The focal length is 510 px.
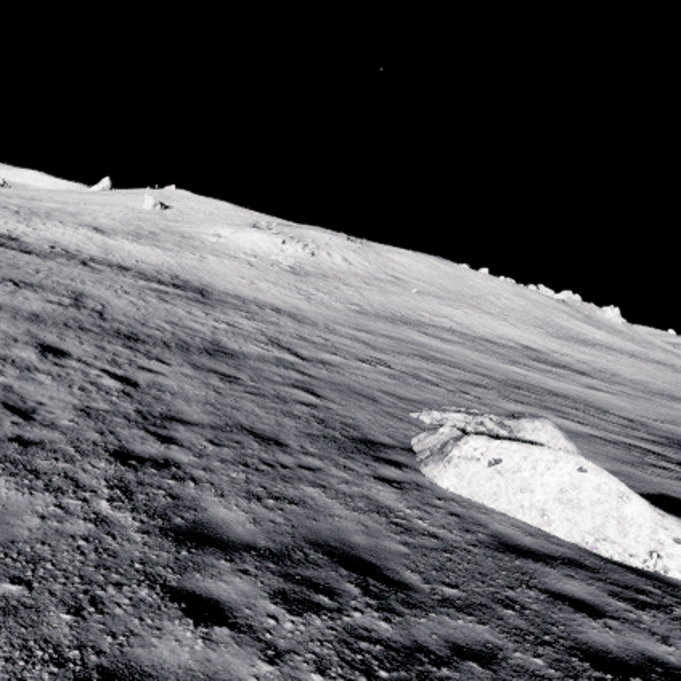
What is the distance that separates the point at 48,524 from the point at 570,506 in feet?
23.2

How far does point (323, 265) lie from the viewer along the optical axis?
2163 inches

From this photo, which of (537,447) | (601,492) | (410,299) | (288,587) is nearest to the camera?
(288,587)

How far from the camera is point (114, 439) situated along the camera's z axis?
741cm

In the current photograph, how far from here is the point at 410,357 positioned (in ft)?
83.2

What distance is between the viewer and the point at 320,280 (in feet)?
164

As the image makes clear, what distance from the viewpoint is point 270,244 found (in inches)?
2228

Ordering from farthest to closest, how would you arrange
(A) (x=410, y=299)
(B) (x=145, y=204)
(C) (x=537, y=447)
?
(B) (x=145, y=204), (A) (x=410, y=299), (C) (x=537, y=447)

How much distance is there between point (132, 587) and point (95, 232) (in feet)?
161

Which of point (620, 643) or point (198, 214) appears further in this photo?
point (198, 214)

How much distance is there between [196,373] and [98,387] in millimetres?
3094

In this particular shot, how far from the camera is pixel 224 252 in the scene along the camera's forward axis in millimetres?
51405

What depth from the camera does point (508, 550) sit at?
7.01 m

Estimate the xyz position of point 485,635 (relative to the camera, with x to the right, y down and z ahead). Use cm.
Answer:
(128, 264, 487)

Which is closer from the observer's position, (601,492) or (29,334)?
(601,492)

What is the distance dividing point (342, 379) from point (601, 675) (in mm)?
11921

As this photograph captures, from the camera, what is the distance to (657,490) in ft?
40.7

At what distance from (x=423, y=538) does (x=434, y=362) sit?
19.5 metres

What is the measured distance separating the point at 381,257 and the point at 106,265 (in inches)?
1637

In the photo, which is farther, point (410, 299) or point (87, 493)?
point (410, 299)

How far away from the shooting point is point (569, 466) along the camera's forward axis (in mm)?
8392

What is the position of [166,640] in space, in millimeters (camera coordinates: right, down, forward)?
(-1284, 2182, 3728)

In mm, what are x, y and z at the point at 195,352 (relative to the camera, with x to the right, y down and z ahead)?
(-4284, 339, 14708)
